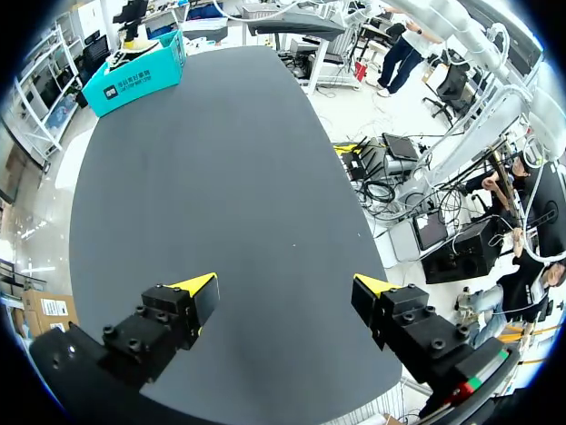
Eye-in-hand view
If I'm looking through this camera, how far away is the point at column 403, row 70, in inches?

It's 56.8 inches away.

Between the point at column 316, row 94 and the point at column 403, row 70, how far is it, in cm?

Looks like 122.0 centimeters.

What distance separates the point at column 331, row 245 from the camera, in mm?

The camera is 319 millimeters from the point at column 331, row 245.

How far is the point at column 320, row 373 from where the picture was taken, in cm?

Its depth is about 23.9 centimeters.

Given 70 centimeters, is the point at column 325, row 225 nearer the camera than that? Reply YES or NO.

YES

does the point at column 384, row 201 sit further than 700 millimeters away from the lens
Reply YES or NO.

YES

